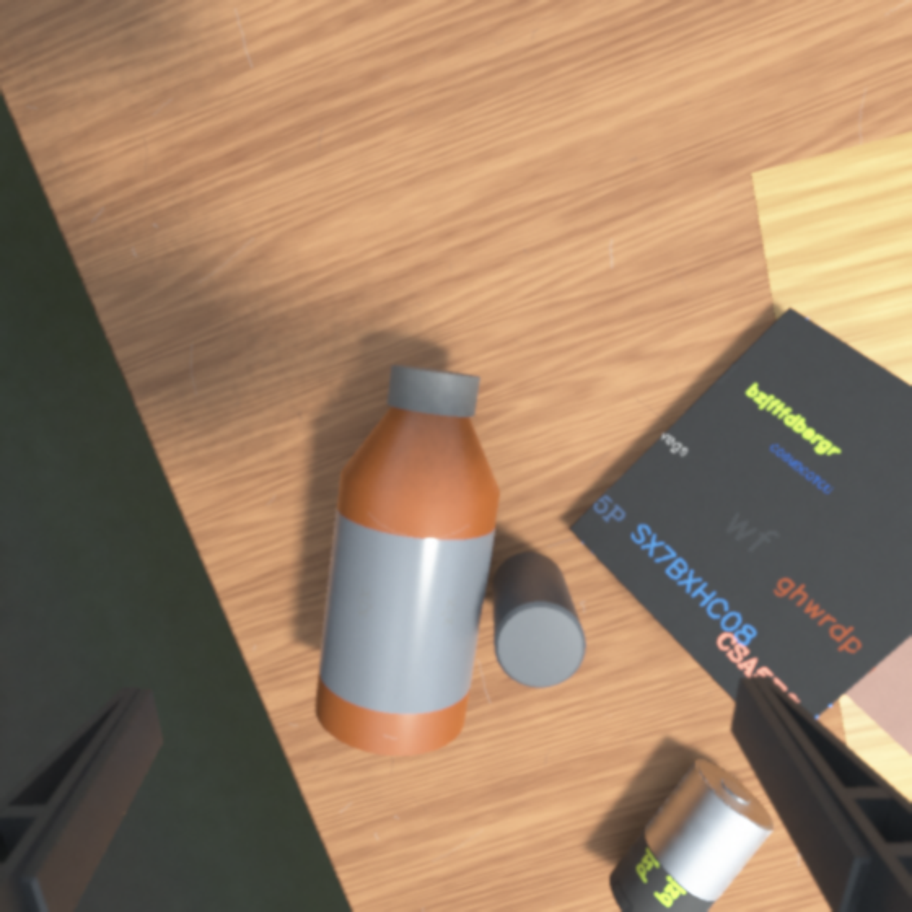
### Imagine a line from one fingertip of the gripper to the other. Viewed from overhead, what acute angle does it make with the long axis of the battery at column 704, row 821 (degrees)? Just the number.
58

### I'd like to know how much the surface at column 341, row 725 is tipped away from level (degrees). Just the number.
31

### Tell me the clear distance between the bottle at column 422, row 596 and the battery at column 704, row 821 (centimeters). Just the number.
9.0

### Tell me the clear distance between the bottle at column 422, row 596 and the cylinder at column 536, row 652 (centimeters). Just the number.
0.4

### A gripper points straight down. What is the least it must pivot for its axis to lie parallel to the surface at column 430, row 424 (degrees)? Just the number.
60

